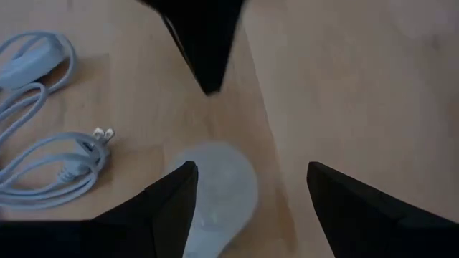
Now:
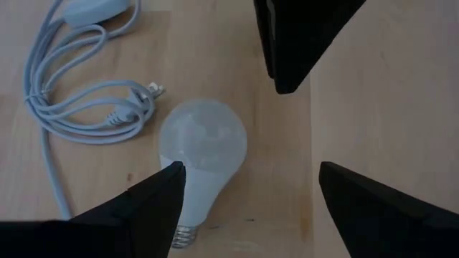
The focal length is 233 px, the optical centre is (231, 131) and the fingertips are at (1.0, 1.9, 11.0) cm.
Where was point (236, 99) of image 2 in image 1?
[190, 126]
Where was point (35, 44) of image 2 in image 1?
out of view
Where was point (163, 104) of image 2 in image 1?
[116, 147]
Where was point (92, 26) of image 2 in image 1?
[30, 84]
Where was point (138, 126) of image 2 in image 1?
[92, 178]
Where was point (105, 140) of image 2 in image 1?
[60, 200]
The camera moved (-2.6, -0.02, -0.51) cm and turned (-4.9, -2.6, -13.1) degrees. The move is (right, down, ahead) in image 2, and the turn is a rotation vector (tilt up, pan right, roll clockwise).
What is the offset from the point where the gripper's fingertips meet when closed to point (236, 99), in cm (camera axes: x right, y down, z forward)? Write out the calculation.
Same point in image 1: (190, 126)
Lens distortion: small
With the camera's turn undone = (190, 126) rotated by (4.9, 2.6, 13.1) degrees = (205, 98)
Shift in x = 205 − 236 = -31 px
Pixels from centre = 205 − 231 = -26 px
Depth = (focal length × move right − pixels from centre × move ahead) ÷ shift = (233 × (-2.6) − (-26) × (-0.51)) ÷ (-31) = (-605.8 − 13.26) ÷ (-31) = -619.06 ÷ (-31) = 20.0 cm
Right of the camera = (x − centre x) × depth ÷ focal length = (236 − 231) × 20.0 ÷ 233 = 0.4 cm
Down from the camera = (y − centre y) × depth ÷ focal length = (99 − 131) × 20.0 ÷ 233 = -2.7 cm
Offset = (right, down, depth) − fingertips = (0.4, -2.7, 20.0) − (1.0, 1.9, 11.0) = (-0.6, -4.6, 9.0) cm
Would closing now pinch that exact spot? no
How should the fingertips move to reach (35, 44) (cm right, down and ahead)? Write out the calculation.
Same point in image 1: out of view, so can't triangulate
Estimated depth ≈ 21.0 cm
Right of the camera ≈ -17.9 cm
Down from the camera ≈ -7.9 cm
Offset = (right, down, depth) − fingertips = (-17.9, -7.9, 21.0) − (1.0, 1.9, 11.0) = (-18.9, -9.8, 10.0) cm
Would closing now pinch that exact spot? no
